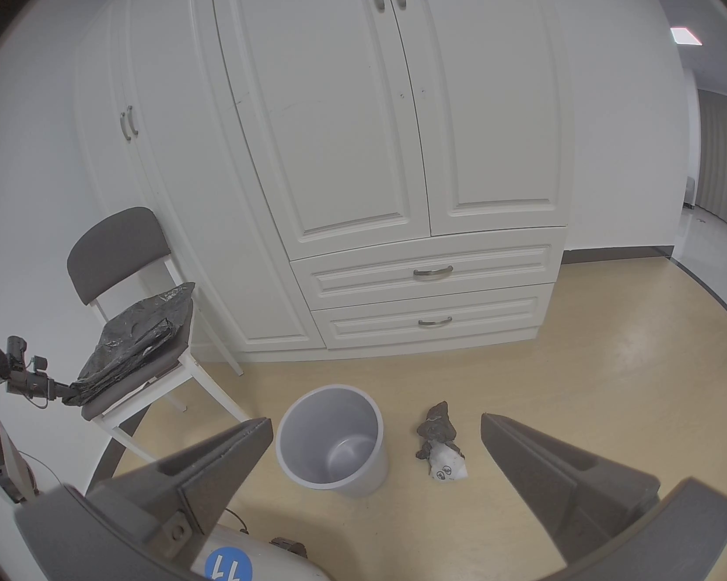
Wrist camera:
**Find the distance between pixel (426, 275) and the camera. Report lengths in meters. Number only.**
0.619

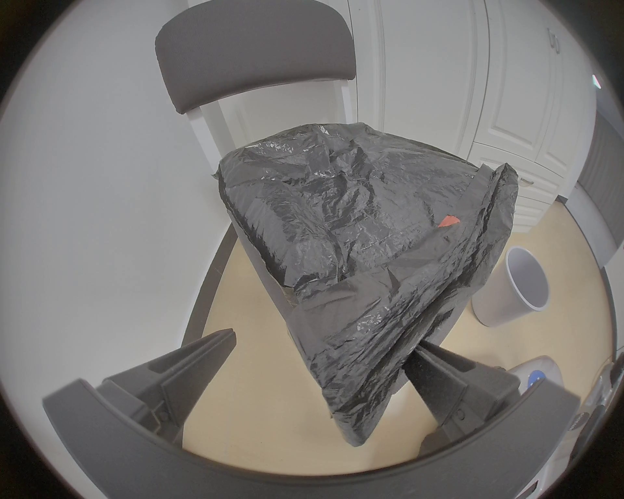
**Find the distance between pixel (234, 294) and the camera. Report lengths in meters. Number only.**
0.659

